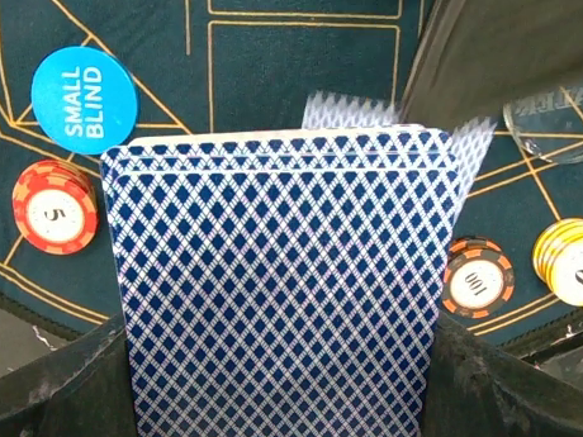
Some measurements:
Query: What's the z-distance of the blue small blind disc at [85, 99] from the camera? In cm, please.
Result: Around 25.8 cm.
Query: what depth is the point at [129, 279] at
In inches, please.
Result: Somewhere near 4.0 in.
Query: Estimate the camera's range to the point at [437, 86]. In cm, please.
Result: It's about 16.2 cm away.
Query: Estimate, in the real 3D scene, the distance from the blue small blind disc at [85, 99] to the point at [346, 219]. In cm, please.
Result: Approximately 19.7 cm.
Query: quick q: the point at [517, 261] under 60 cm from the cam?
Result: Yes
